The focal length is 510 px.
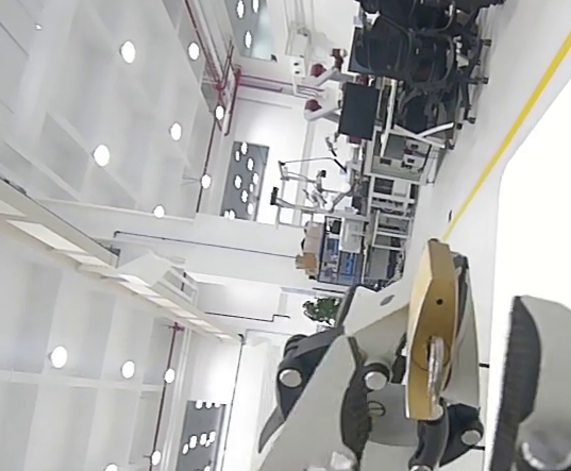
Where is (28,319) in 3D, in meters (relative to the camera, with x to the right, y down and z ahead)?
(-2.069, 0.690, 4.551)

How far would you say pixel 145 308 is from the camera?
6.377m

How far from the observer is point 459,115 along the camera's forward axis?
181.39 inches

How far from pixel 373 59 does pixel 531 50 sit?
163.5 centimetres

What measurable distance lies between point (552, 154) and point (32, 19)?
493.5 cm

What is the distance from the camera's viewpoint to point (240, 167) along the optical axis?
6972 millimetres

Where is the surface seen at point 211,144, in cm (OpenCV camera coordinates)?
(-86.5, -113.9, 707.2)

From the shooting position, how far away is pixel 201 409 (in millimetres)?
6501

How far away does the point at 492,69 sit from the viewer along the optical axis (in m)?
3.937

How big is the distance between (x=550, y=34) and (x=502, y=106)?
817 millimetres

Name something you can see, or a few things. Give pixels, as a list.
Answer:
- padlock [431, 304]
- silver key [435, 360]

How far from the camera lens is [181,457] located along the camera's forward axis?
6312mm

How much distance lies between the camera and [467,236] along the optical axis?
12.176 ft

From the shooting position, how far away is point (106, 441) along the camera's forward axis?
5.598 meters
